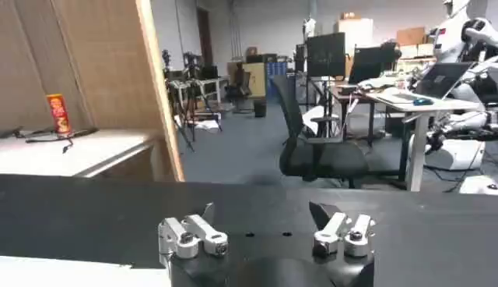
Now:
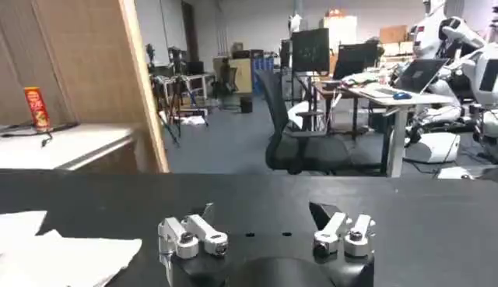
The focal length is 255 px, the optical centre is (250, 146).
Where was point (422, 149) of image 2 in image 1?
[444, 156]
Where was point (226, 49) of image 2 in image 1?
[240, 54]
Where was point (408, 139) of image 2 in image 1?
[428, 145]
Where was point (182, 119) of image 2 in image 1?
[196, 123]
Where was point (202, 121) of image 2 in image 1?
[216, 125]
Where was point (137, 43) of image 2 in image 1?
[154, 51]
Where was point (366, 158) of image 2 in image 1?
[384, 164]
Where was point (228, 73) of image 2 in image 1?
[242, 77]
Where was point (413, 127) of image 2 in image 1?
[435, 134]
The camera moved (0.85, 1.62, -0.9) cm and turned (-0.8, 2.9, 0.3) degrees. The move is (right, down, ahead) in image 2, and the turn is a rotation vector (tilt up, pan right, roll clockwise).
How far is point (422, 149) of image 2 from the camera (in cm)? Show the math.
Match in image 1: (444, 156)
Lens distortion: small
With the camera's turn undone = (444, 156) rotated by (0.8, -2.9, -0.3) degrees = (424, 151)
Parallax in x = 424 - 422 = 2 px, too small to triangulate
Estimated depth ≈ 245.9 cm
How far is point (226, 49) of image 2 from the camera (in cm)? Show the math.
Match in image 1: (240, 54)
Lens distortion: small
With the camera's turn undone = (240, 54) rotated by (0.8, -2.9, -0.3) degrees = (226, 50)
Parallax in y = 50 - 49 = 1 px, too small to triangulate
Estimated depth ≈ 687.1 cm
